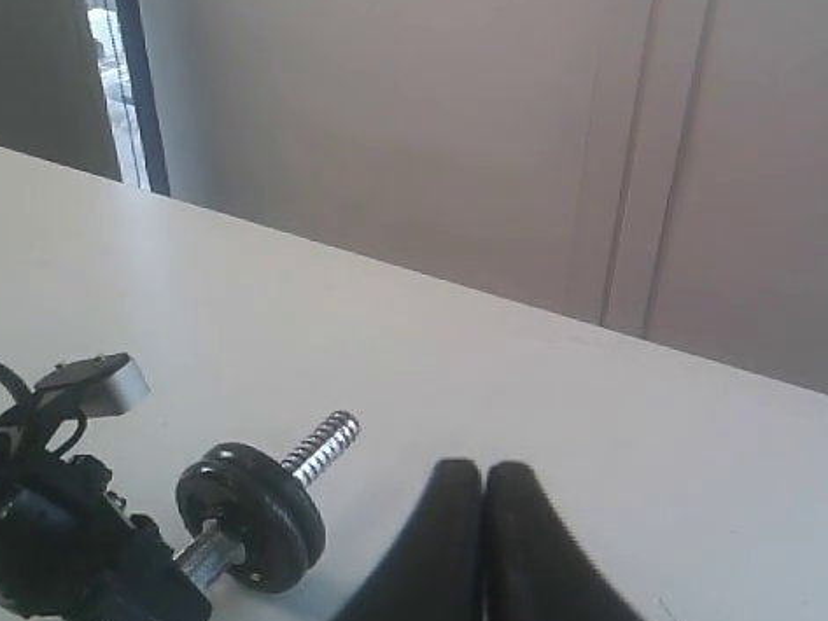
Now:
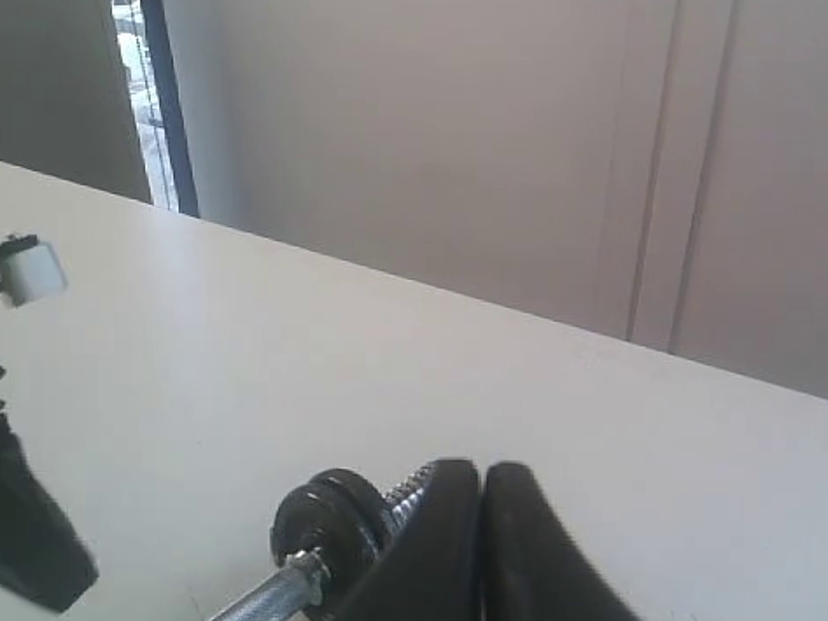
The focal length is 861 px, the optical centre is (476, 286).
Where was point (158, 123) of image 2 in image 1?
[129, 100]
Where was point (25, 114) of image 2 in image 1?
out of view
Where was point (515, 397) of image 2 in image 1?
[487, 382]
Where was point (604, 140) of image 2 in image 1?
[581, 125]
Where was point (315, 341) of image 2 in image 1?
[286, 323]
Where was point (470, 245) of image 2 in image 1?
[445, 229]
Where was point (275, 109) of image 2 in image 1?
[249, 88]
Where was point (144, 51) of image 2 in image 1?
[115, 28]
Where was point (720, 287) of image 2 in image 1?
[694, 274]
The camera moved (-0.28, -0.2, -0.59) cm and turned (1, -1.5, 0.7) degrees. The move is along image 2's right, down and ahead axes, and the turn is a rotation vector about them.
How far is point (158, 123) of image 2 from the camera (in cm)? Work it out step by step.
Match in image 1: (129, 100)
Lens distortion: small
Without the rotation = (129, 100) rotated by (-1, 1.5, -0.7) degrees = (154, 122)
Shift in x = 154 − 158 = -4 px, too small to triangulate
Depth ≈ 143.9 cm
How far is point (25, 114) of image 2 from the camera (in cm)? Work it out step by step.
Match in image 1: out of view, so can't triangulate
Depth ≈ 142.4 cm
